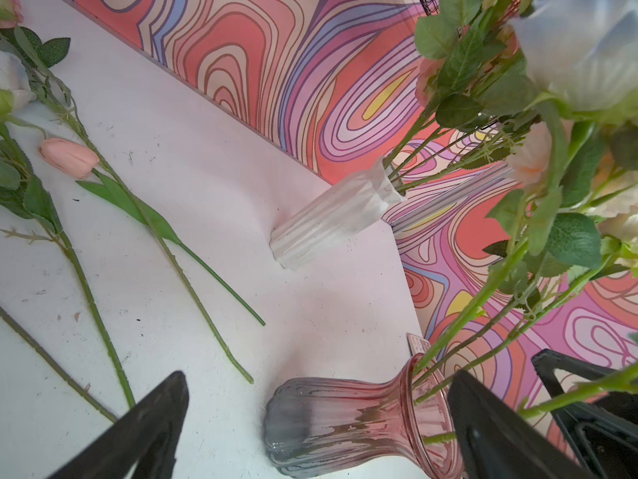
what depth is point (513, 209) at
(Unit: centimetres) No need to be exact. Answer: Depth: 19 centimetres.
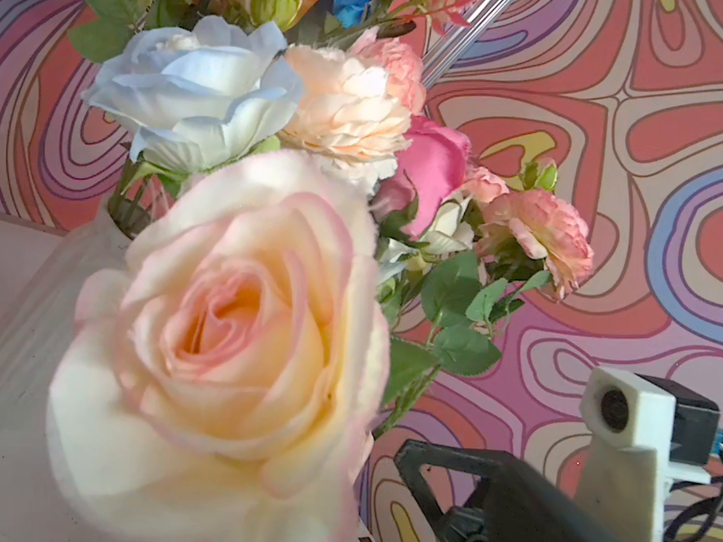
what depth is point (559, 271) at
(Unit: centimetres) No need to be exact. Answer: Depth: 43 centimetres.
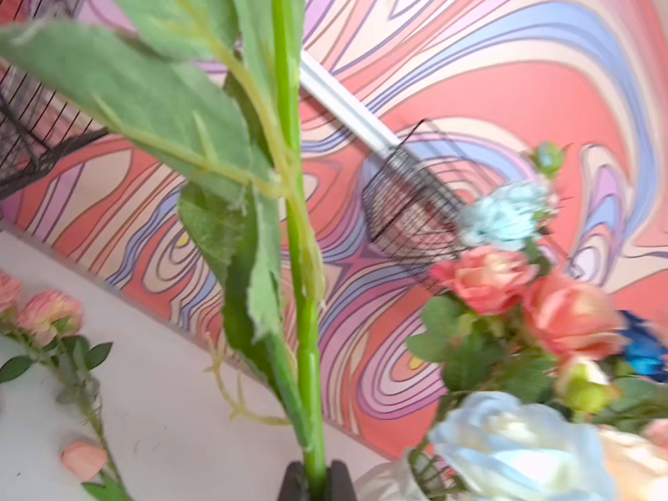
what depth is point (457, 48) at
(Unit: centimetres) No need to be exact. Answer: Depth: 57 centimetres.
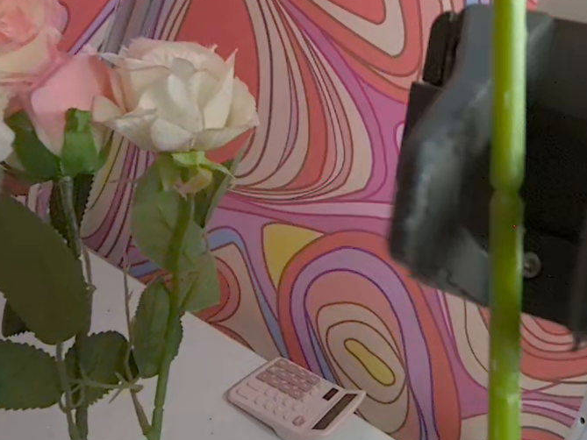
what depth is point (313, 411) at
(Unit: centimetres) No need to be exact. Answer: Depth: 81 centimetres.
